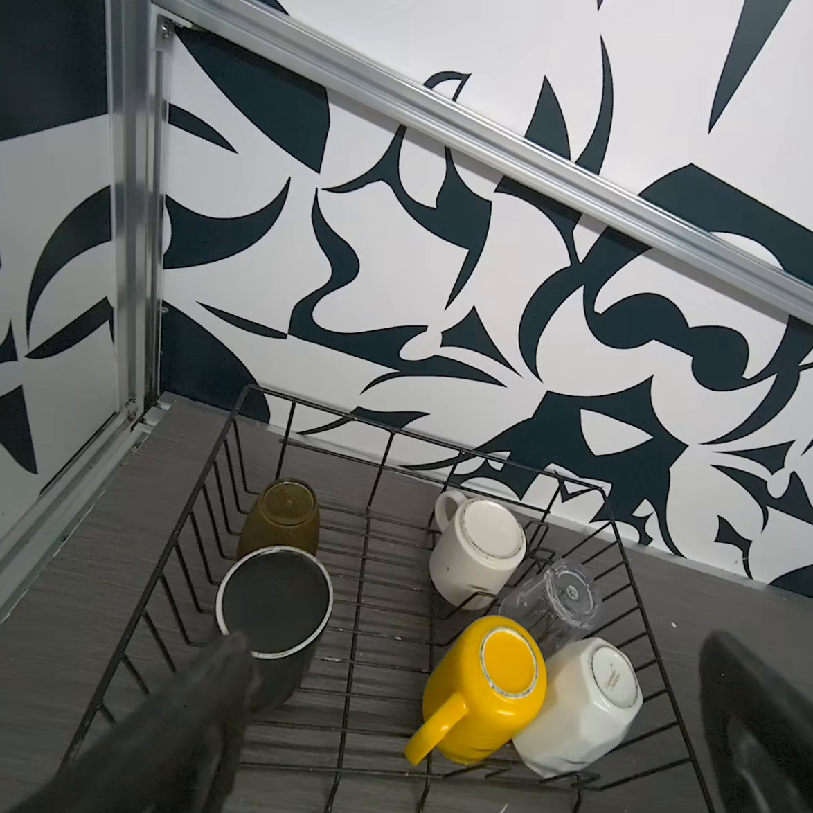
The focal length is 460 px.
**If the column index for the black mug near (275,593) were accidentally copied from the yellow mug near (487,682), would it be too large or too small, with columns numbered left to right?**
too large

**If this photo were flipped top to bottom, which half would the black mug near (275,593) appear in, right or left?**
left

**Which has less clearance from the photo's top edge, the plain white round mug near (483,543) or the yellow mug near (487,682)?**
the plain white round mug

